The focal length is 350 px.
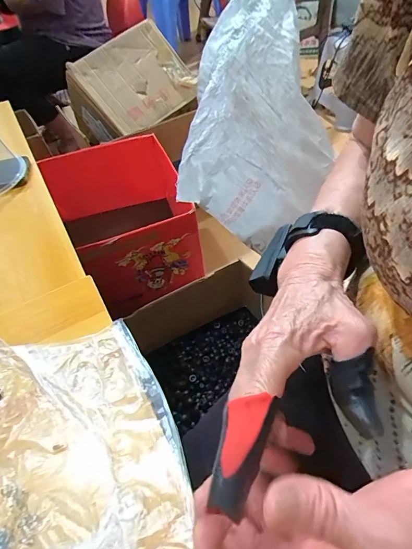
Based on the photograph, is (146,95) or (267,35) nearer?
(267,35)

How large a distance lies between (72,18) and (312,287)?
4.765 feet

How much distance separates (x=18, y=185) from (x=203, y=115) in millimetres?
282

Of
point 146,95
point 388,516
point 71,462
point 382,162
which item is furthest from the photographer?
point 146,95

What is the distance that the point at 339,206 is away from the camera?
0.958 feet

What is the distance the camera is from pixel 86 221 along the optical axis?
93.4 cm

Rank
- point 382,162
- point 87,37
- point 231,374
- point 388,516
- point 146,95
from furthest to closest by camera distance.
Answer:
1. point 87,37
2. point 146,95
3. point 231,374
4. point 382,162
5. point 388,516

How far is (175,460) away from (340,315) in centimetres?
15.2

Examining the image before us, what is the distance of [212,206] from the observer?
556 millimetres

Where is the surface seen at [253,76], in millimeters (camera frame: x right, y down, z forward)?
(67, -278, 487)

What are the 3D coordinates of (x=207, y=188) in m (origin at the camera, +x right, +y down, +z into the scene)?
(0.003, -0.132, 0.534)

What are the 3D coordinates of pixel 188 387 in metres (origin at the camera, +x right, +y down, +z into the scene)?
(-0.034, 0.220, 0.671)

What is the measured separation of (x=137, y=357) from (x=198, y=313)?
1.499ft

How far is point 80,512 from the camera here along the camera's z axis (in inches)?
8.97

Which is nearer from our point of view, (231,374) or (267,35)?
(267,35)

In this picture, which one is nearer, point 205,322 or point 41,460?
point 41,460

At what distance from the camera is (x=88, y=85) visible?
0.935 meters

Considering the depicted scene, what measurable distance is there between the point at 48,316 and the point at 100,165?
2.337 ft

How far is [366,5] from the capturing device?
221mm

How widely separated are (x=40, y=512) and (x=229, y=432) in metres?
0.160

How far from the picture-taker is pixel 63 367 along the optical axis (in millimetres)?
296

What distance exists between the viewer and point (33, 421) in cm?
26.9

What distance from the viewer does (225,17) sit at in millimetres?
558
